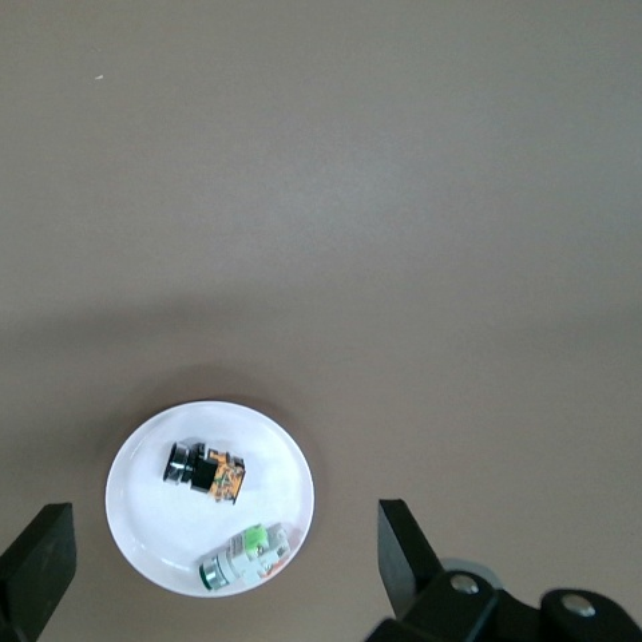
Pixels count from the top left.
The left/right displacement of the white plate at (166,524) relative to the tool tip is 7.2 centimeters left.
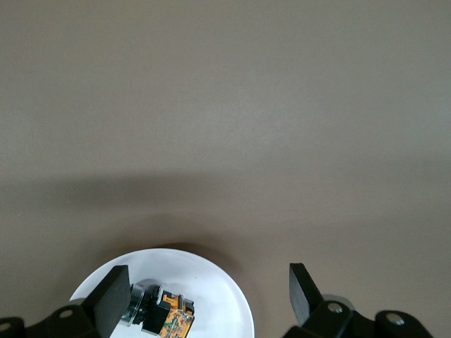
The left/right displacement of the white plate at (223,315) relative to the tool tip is 0.8 centimeters right.
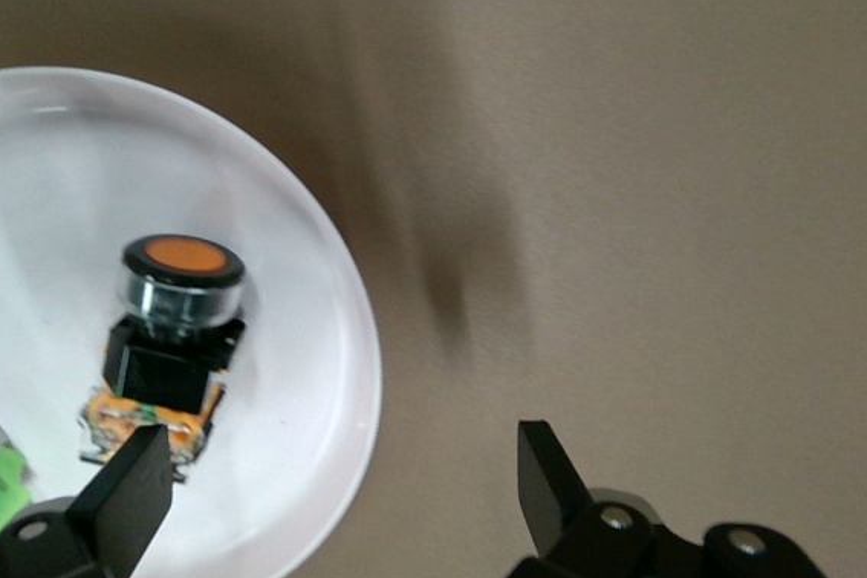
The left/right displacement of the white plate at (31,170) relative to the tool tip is 9.8 centimeters left.
